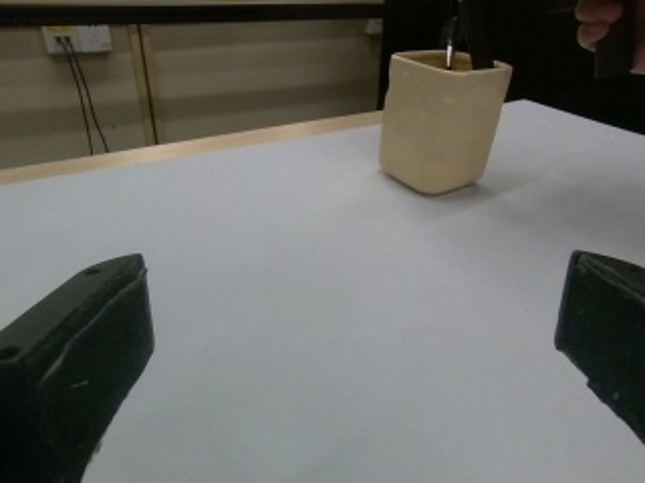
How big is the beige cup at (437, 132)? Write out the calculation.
Physical size ≈ 10.3 cm
Edge pixels: (426, 194), (450, 71)
Size in pixels = √((450 - 426)² + (194 - 71)²) = 125 px
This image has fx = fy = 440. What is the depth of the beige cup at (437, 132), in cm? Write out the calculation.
Distance = focal length · physical size / size in pixels = 440 · 10.3 / 125 = 36.3 cm
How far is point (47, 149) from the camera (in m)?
1.33
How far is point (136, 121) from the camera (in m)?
1.45
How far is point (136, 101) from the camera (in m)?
1.42
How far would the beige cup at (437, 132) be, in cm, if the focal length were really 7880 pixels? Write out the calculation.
Distance = focal length · physical size / size in pixels = 7880 · 10.3 / 125 = 649.3 cm
